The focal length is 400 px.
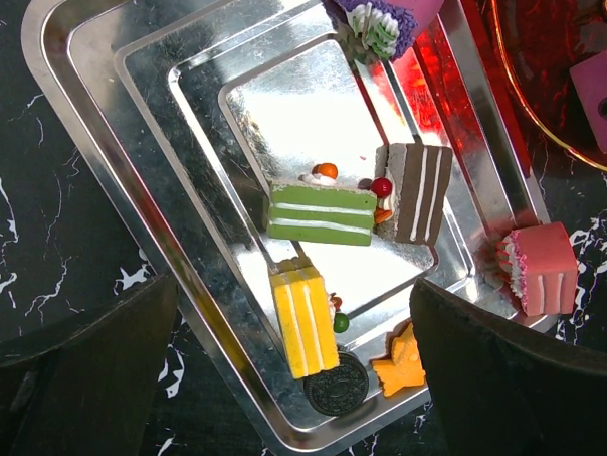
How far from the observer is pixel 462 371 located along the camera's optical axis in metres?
0.10

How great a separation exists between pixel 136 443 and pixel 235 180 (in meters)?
0.17

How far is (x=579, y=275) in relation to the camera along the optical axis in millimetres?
312

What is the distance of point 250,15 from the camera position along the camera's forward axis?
9.42 inches

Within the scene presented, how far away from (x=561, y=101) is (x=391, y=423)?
26.5 centimetres

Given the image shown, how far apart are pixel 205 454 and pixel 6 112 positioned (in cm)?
26.0

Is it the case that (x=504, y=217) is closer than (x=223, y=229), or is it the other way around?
(x=223, y=229)

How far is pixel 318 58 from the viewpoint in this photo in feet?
0.82

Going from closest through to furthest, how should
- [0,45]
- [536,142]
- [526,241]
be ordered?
[0,45] → [526,241] → [536,142]

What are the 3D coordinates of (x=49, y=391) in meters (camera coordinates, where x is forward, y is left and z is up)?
(0.073, 0.048, -0.031)

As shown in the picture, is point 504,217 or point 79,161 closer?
point 79,161

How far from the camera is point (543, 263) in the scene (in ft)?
0.84

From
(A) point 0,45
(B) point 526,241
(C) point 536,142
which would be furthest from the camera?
(C) point 536,142

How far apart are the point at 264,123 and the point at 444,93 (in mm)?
124

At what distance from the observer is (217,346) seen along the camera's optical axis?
261 millimetres

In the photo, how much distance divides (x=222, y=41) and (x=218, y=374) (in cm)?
21.9

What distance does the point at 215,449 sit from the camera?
0.28 m

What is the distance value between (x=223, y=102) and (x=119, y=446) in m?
0.20

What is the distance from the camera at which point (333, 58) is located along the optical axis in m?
0.25

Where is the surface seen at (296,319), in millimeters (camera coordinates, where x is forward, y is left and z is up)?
(245, 4, -57)

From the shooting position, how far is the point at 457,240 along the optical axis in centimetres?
28.8

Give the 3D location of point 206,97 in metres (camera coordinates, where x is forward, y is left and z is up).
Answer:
(0.242, 0.060, 0.081)

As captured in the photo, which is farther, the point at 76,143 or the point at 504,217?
the point at 504,217
